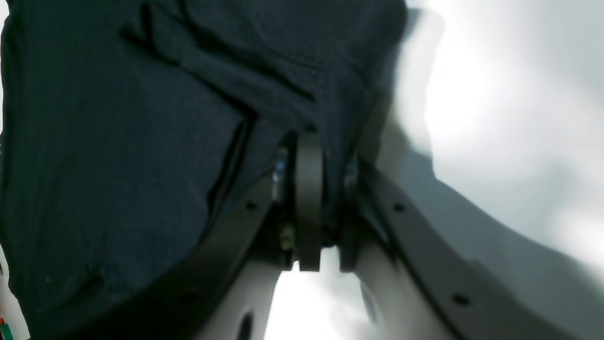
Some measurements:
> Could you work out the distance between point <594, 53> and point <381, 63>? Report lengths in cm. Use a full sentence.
The direct distance between point <594, 53> and point <381, 63> works out to 5.1 centimeters.
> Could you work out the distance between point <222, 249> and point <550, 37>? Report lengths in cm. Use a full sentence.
The direct distance between point <222, 249> and point <550, 37> works out to 9.2 centimeters.
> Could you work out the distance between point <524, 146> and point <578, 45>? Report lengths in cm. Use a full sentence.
The direct distance between point <524, 146> and point <578, 45> works out to 2.5 centimeters.
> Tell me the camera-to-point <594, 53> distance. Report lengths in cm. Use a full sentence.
In this image, the depth of point <594, 53> is roughly 6.9 centimeters.
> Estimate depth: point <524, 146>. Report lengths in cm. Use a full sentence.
From where the picture was taken, point <524, 146> is about 7.9 centimeters away.
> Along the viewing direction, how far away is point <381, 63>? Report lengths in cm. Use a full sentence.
From the lens, point <381, 63> is about 9.6 centimeters away.
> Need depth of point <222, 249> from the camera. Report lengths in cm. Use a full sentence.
Point <222, 249> appears at a camera distance of 7.1 centimeters.
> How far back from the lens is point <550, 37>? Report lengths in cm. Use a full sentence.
The distance between the lens and point <550, 37> is 7.4 centimeters.
